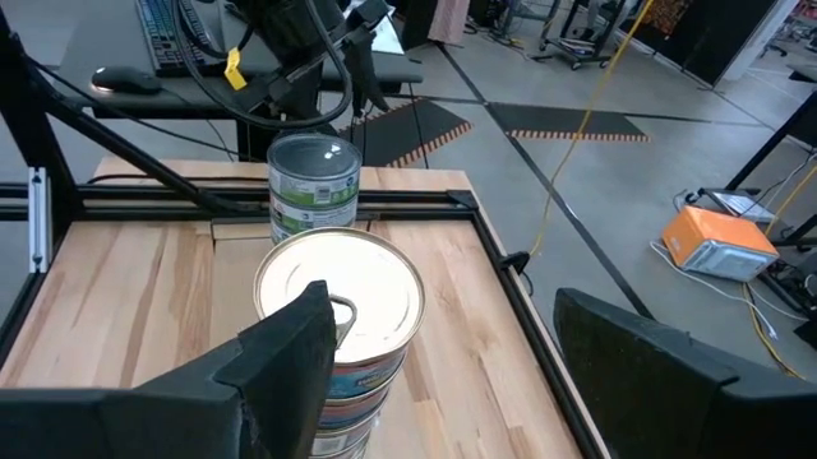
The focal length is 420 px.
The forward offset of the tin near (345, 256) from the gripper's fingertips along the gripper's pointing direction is 11.0 cm.
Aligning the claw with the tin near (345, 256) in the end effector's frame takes 4.8 cm left and 3.6 cm down.
